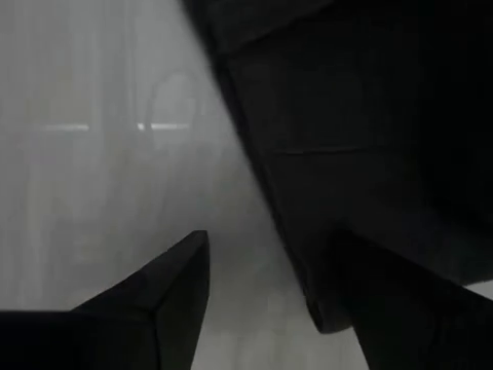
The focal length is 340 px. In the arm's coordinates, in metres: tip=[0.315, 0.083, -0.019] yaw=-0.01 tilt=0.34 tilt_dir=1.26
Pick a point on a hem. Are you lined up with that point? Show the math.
Hem: at (319, 278)
Where the gripper would land: (271, 243)
Error right in the image ≈ 0.015 m
Error up in the image ≈ -0.010 m
Image right, in the arm's axes = (cos(yaw), sin(yaw)) = (cos(-0.01), sin(-0.01)) = (1.000, -0.010)
Image up, in the arm's axes = (-sin(yaw), cos(yaw)) = (0.010, 1.000)
Move = error right * image right + error up * image up = 0.015 * (1.000, -0.010) + (-0.010) * (0.010, 1.000) = (0.015, -0.010) m
Target = tip + move = (0.315, 0.083) + (0.015, -0.010) = (0.330, 0.073) m
Distance to move = sqrt(0.015^2 + (-0.010)^2) = 0.018 m
Lined up (within 0.02 m)? 0.018 < 0.02, so yes
